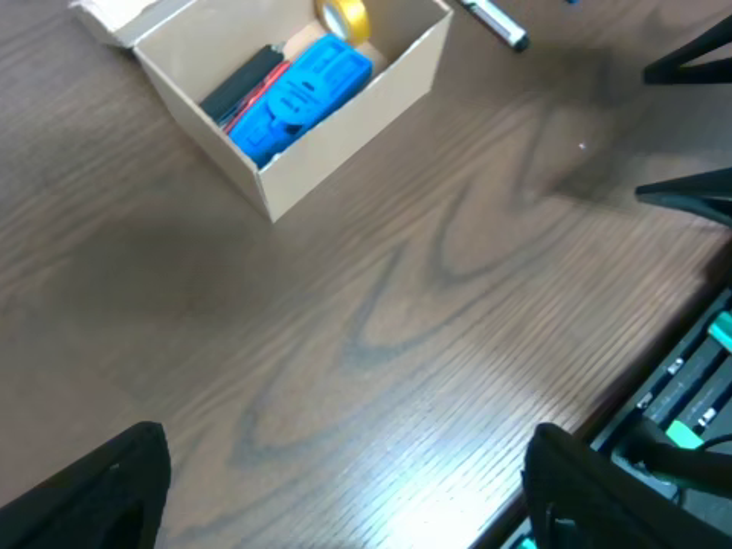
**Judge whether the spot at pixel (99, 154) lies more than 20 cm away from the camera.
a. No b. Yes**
b

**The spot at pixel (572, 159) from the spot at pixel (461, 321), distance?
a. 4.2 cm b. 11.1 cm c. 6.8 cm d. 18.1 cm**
d

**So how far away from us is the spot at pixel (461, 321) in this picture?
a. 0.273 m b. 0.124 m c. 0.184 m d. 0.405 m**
d

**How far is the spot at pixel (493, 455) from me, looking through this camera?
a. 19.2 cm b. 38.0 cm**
b

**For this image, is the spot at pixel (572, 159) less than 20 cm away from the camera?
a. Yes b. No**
b

